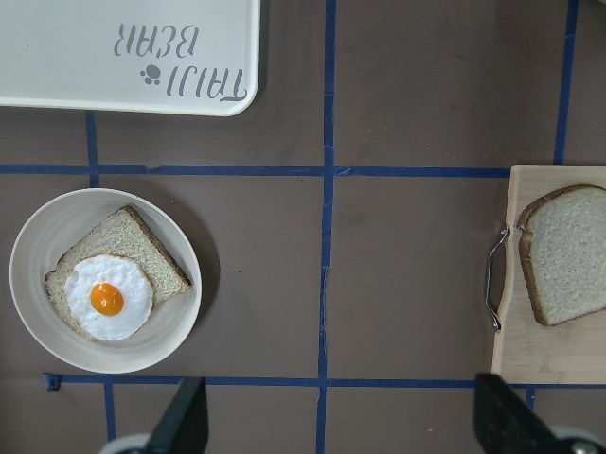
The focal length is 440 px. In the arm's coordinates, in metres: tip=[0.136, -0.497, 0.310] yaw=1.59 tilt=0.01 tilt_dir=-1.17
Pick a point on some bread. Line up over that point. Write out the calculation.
Bread: at (562, 224)
Spot straight below the gripper: (318, 248)
Error right in the image ~ 0.243 m
Error up in the image ~ 0.023 m
Image right, in the arm's axes = (cos(yaw), sin(yaw)) = (cos(1.59), sin(1.59)) = (-0.019, 1.000)
Image up, in the arm's axes = (-sin(yaw), cos(yaw)) = (-1.000, -0.019)
Move = error right * image right + error up * image up = 0.243 * (-0.019, 1.000) + 0.023 * (-1.000, -0.019) = (-0.028, 0.243) m
New position = tip + move = (0.136, -0.497) + (-0.028, 0.243) = (0.108, -0.254) m
Length of the move = sqrt((-0.028)**2 + 0.243**2) = 0.245 m
Already lined up (within 0.02 m)? 0.245 >= 0.02, so no
